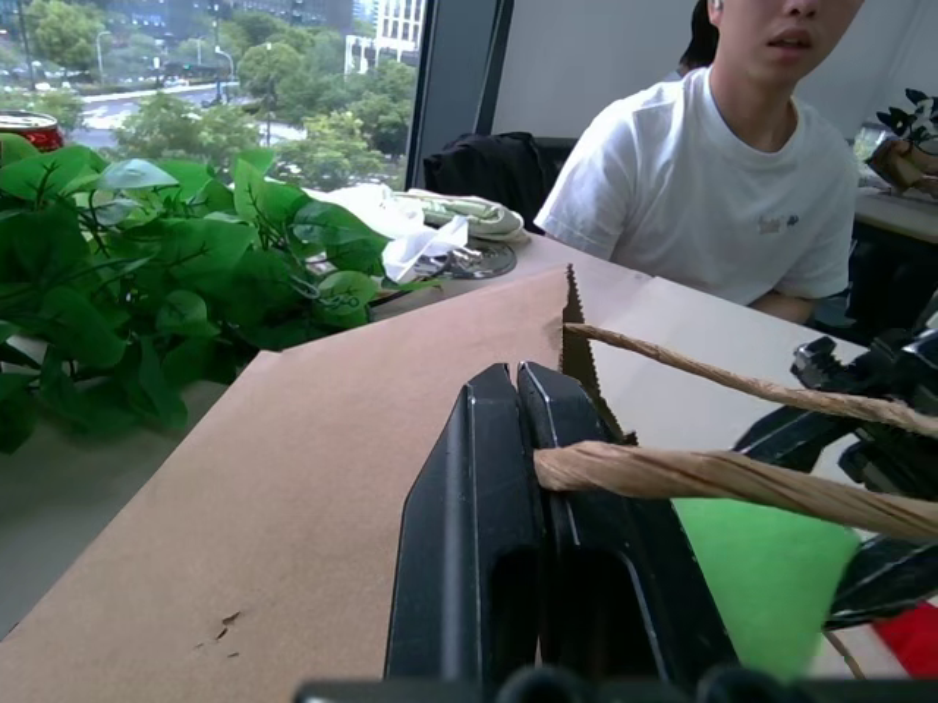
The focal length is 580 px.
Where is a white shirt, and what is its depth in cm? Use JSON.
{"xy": [718, 176], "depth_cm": 82.1}
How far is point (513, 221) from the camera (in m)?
0.775
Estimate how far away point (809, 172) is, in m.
0.821
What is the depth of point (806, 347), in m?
0.235
